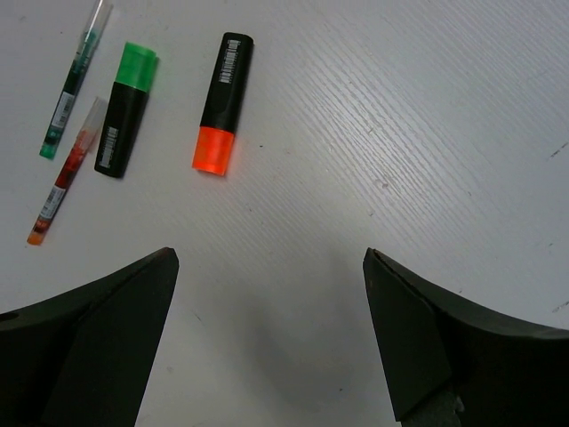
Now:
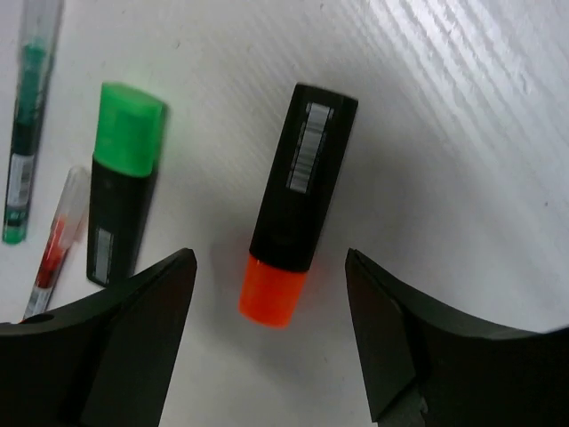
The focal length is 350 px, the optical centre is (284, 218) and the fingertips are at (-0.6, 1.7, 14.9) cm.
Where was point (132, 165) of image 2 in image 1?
[137, 82]
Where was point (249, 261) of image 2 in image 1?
[199, 131]
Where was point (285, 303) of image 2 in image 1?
[221, 154]
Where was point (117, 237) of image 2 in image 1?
[121, 132]
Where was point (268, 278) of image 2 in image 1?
[209, 137]
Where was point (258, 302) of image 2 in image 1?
[204, 156]
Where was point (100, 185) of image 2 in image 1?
[117, 95]
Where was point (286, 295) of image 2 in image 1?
[222, 148]
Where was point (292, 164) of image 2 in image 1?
[221, 69]
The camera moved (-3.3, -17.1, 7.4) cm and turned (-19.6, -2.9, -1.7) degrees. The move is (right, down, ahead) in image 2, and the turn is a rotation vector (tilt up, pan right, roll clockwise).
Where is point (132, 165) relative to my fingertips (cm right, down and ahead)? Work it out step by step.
In image 1: (137, 82)
Lens distortion: small
Corrected for the turn = (137, 82) rotated by (19.6, 2.9, 1.7) degrees = (133, -84)
Parallax in y = -84 - 165 = -249 px
Pixels from centre = -84 - 218 = -302 px
Depth = (focal length * move down - pixels from centre * move ahead) / parallax = (350 * (-17.1) - (-302) * 7.4) / (-249) = (-5985 - (-2234.8)) / (-249) = -3750.2 / (-249) = 15.1 cm
Right of the camera = (x - centre x) * depth / focal length = (132 - 284) * 15.1 / 350 = -6.6 cm
Down from the camera = (y - centre y) * depth / focal length = (165 - 218) * 15.1 / 350 = -2.3 cm
From the fingertips = (right, down, depth) - fingertips = (-6.6, -2.3, 15.1) - (-0.6, 1.7, 14.9) = (-6.0, -4.0, 0.2) cm
Between the fingers? no
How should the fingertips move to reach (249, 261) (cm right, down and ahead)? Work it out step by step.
In image 1: (199, 131)
Lens distortion: small
Corrected for the turn = (199, 131) rotated by (19.6, 2.9, 1.7) degrees = (210, -15)
Parallax in y = -15 - 261 = -276 px
Pixels from centre = -15 - 218 = -233 px
Depth = (focal length * move down - pixels from centre * move ahead) / parallax = (350 * (-17.1) - (-233) * 7.4) / (-276) = (-5985 - (-1724.2)) / (-276) = -4260.8 / (-276) = 15.4 cm
Right of the camera = (x - centre x) * depth / focal length = (249 - 284) * 15.4 / 350 = -1.5 cm
Down from the camera = (y - centre y) * depth / focal length = (261 - 218) * 15.4 / 350 = 1.9 cm
From the fingertips = (right, down, depth) - fingertips = (-1.5, 1.9, 15.4) - (-0.6, 1.7, 14.9) = (-0.9, 0.2, 0.5) cm
Between the fingers? yes
